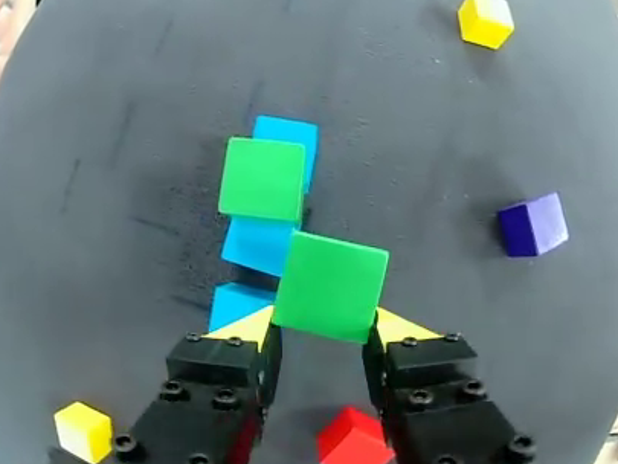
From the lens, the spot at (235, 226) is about 6 inches away.
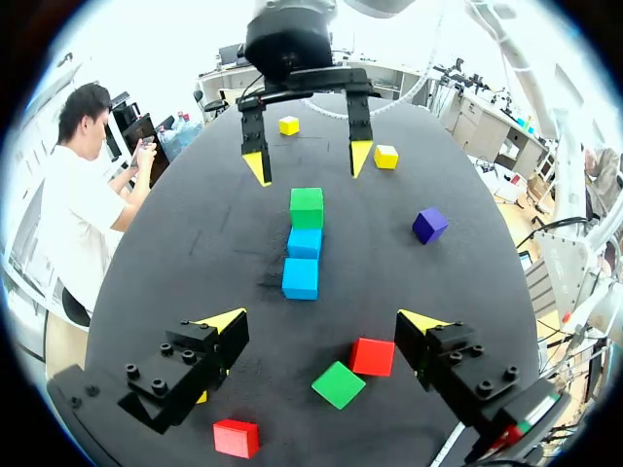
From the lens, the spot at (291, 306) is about 8 inches away.
